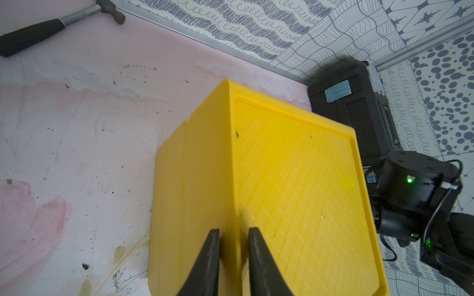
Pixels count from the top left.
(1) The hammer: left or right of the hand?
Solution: left
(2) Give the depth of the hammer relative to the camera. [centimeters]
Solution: 22.5
